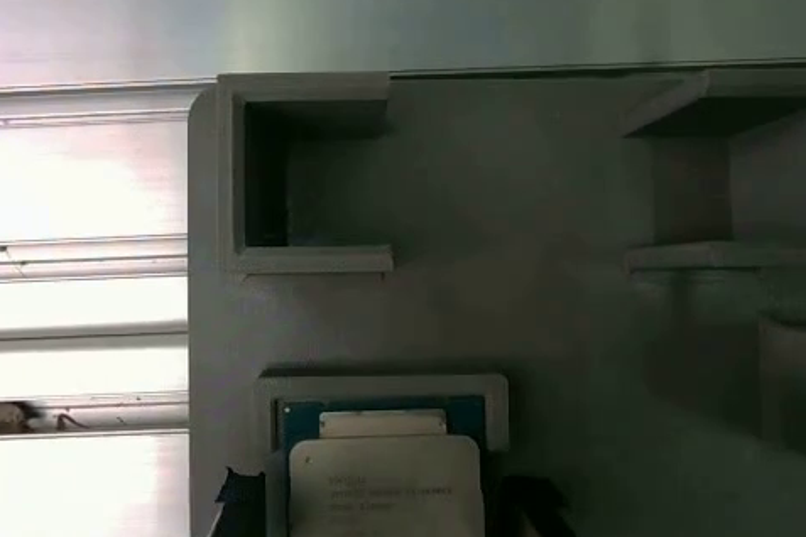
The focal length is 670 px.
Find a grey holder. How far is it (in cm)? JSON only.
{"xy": [764, 152], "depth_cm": 15.1}
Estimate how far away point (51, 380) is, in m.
0.171
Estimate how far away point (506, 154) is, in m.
0.166
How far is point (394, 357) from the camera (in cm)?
16.4
